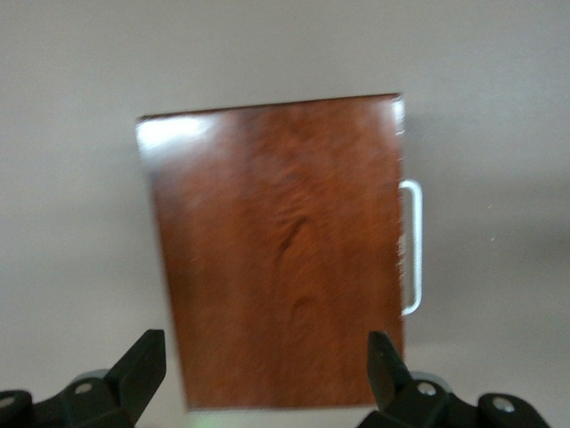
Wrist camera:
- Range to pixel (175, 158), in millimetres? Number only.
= 346
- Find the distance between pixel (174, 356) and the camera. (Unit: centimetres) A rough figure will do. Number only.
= 64
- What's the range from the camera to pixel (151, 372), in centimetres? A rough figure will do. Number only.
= 14
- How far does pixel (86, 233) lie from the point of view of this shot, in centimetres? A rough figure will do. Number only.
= 59
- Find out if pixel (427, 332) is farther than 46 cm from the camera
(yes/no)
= yes
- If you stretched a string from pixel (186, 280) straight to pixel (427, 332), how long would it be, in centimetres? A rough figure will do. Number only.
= 44
